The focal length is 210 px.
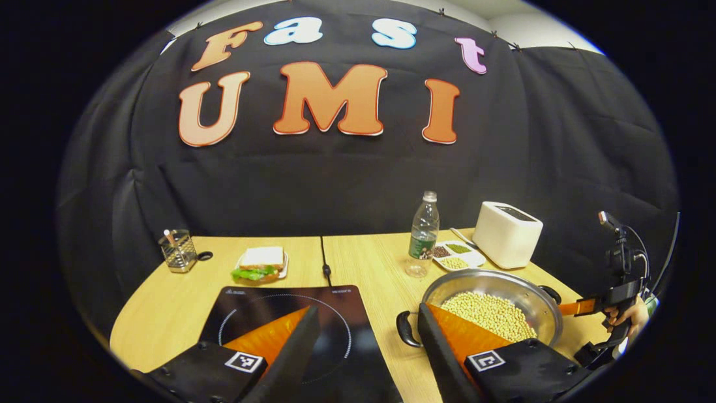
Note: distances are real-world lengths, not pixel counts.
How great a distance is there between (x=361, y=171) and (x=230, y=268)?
0.557m

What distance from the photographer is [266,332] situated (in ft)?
0.299

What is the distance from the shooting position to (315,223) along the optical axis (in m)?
0.776

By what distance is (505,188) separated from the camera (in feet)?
2.924

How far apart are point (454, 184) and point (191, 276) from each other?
3.330ft

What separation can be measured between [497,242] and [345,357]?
0.520 metres

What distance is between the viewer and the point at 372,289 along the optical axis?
0.421m

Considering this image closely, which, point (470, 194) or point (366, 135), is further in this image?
point (470, 194)

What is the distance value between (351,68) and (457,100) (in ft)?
1.492

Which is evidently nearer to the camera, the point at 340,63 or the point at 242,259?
the point at 242,259

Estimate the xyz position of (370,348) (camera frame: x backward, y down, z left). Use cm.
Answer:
(-21.4, 22.3, -1.6)

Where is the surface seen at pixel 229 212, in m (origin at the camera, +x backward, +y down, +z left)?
(-0.694, 0.041, 0.494)

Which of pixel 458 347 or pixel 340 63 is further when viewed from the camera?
pixel 340 63

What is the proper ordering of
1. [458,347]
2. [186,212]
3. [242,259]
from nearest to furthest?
[458,347] → [242,259] → [186,212]

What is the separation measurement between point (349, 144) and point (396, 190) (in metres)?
0.267

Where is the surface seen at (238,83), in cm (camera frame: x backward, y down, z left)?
(-54.6, -49.8, 43.0)

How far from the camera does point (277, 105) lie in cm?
61.1

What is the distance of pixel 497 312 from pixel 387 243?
16.47 inches

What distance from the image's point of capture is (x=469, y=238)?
0.674m

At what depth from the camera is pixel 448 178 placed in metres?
0.826

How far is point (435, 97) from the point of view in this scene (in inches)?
27.40

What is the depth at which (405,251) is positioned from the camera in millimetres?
599

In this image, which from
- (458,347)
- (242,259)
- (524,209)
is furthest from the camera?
(524,209)
